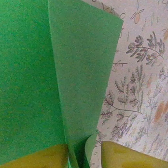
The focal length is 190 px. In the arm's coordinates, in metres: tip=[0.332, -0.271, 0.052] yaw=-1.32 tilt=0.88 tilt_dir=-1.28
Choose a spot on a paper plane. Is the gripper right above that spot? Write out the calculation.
Paper plane: pixel (74, 53)
Where the gripper would land: (44, 126)
Gap right in the picture ≈ 0.028 m
Gap up in the picture ≈ 0.038 m
Picture right, in the arm's axes = (cos(yaw), sin(yaw)) = (cos(-1.32), sin(-1.32)) = (0.248, -0.969)
Picture up, in the arm's axes = (-sin(yaw), cos(yaw)) = (0.969, 0.248)
Move = gap right × picture right + gap up × picture up = 0.028 × (0.248, -0.969) + 0.038 × (0.969, 0.248) = (0.044, -0.018) m
Target = tip + move = (0.332, -0.271) + (0.044, -0.018) = (0.376, -0.289) m
Length of the move = √(0.044² + (-0.018)²) = 0.048 m
Lined up (within 0.02 m)? 0.048 ≥ 0.02, so no
